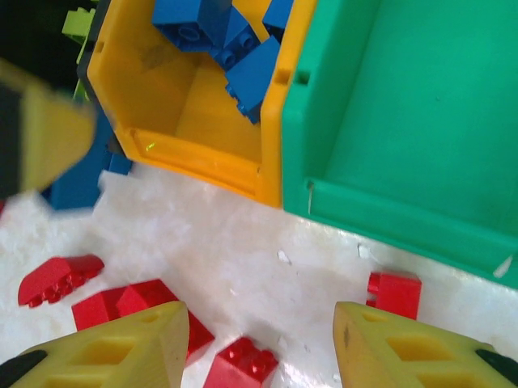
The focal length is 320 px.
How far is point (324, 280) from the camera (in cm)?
19.9
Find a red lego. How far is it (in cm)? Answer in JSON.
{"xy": [241, 365], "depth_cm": 18.3}
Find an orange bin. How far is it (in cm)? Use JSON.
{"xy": [176, 121], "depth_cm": 24.4}
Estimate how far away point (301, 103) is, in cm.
13.1
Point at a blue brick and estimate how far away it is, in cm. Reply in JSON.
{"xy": [195, 24], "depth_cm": 18.6}
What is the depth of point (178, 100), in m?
0.239
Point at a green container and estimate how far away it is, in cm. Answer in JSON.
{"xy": [400, 117], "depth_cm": 19.0}
